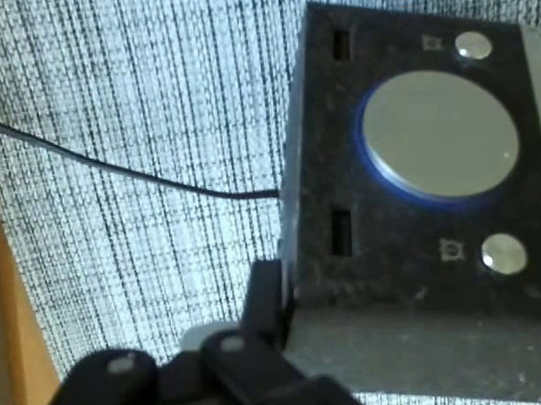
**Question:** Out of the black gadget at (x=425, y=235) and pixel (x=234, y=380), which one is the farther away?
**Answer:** The black gadget at (x=425, y=235).

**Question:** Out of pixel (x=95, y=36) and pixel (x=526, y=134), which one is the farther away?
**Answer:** Pixel (x=95, y=36).

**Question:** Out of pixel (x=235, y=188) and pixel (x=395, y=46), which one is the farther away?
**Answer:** Pixel (x=235, y=188).

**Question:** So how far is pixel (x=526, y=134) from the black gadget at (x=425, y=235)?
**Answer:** Roughly 43 millimeters.

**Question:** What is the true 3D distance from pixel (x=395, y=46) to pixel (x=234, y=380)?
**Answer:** Roughly 111 millimeters.

